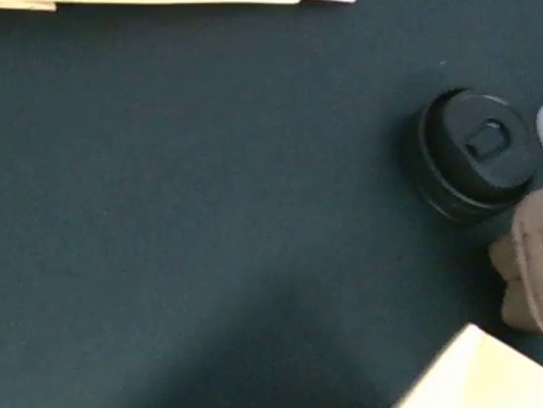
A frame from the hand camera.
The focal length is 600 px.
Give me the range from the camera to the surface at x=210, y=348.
The estimated depth of the surface at x=210, y=348 from the camera is 306 mm.
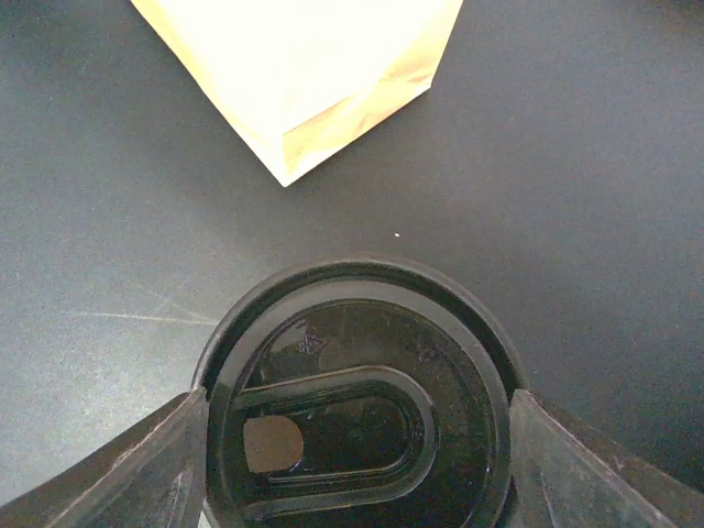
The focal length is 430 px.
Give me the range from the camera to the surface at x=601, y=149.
The estimated depth of the surface at x=601, y=149 from the camera is 254 mm.
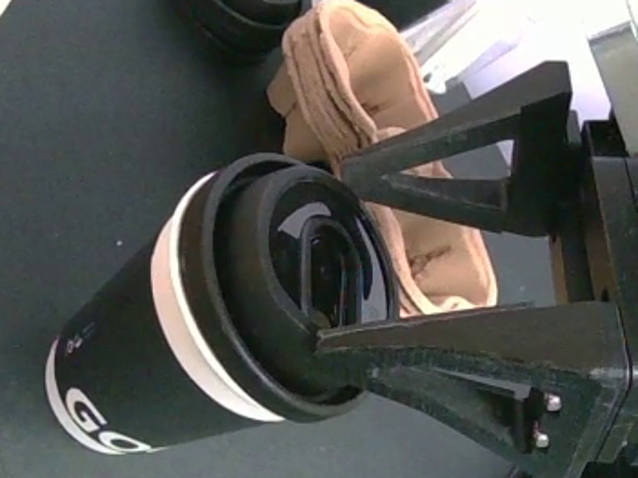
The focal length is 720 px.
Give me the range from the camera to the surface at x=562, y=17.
The estimated depth of the surface at x=562, y=17 from the camera is 717 mm.
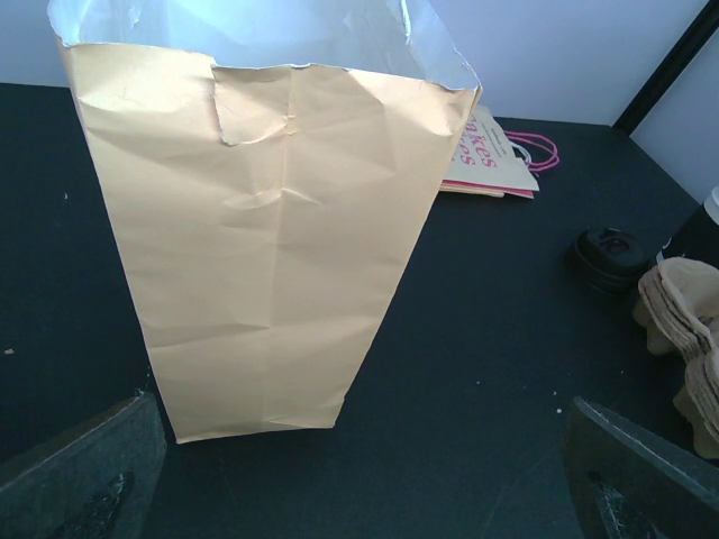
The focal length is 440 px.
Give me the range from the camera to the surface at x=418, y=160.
The estimated depth of the surface at x=418, y=160 from the camera is 145 mm.
